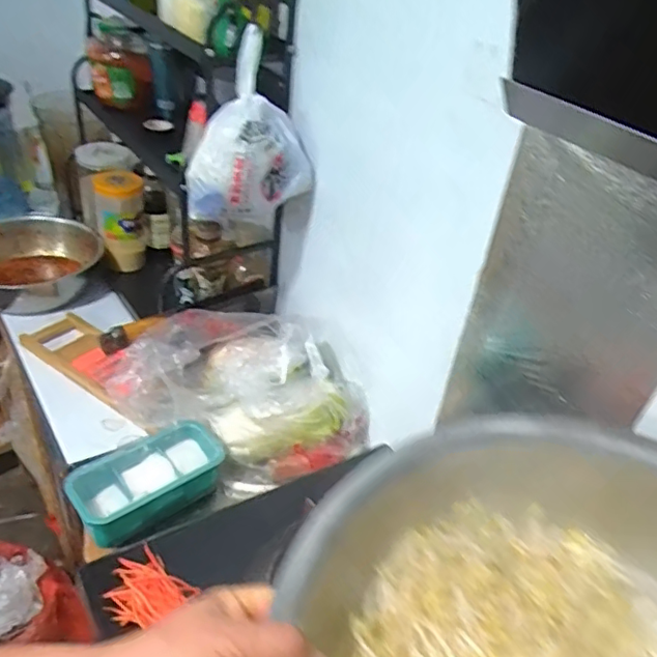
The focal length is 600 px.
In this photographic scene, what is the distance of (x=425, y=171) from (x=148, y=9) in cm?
54.8

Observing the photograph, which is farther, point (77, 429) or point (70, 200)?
point (70, 200)

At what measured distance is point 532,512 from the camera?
446mm

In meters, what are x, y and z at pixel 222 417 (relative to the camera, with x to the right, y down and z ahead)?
(-0.147, 0.123, 0.828)

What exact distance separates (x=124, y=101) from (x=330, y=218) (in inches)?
18.17

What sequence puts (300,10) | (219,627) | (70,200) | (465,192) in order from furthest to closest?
(70,200) > (465,192) > (300,10) > (219,627)

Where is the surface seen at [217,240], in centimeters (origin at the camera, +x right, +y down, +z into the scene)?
(-17.9, -14.0, 95.7)

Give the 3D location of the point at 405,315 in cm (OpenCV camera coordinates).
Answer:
(13.9, -2.3, 107.4)

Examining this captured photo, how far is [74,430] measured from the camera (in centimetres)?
87.3

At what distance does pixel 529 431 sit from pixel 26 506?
163.7cm

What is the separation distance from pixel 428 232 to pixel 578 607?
31.85 inches

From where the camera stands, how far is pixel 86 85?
105.7 centimetres

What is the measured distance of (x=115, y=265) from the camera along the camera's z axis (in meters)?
1.205

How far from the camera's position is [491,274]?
2.071 feet

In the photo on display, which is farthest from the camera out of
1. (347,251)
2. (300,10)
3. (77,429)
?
(347,251)

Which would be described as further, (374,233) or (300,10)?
(374,233)

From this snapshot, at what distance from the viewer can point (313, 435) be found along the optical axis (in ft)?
2.851

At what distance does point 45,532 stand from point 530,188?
1.527m

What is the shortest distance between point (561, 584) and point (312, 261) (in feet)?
2.113

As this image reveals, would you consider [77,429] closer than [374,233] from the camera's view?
Yes

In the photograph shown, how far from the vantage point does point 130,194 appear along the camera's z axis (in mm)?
1146

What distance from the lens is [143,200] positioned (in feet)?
3.838

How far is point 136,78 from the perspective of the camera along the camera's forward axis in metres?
1.022
